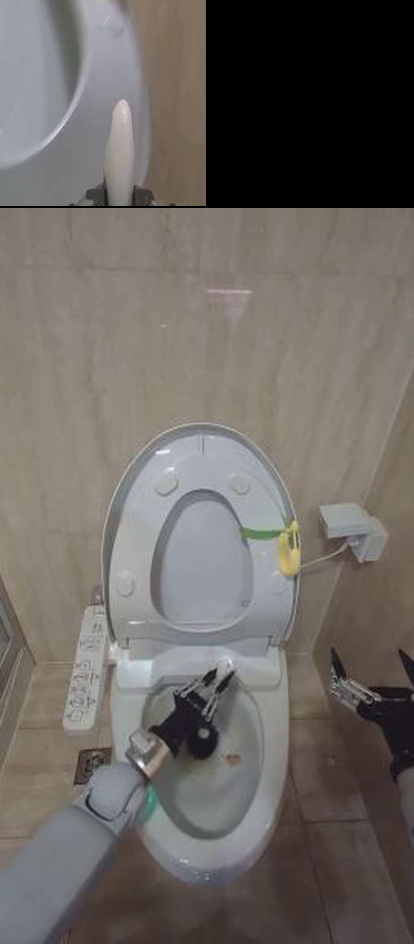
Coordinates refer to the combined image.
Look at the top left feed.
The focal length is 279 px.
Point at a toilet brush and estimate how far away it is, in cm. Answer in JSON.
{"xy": [119, 150], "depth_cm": 18.1}
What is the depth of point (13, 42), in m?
0.326
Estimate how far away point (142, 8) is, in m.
0.703
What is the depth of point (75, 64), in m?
0.332
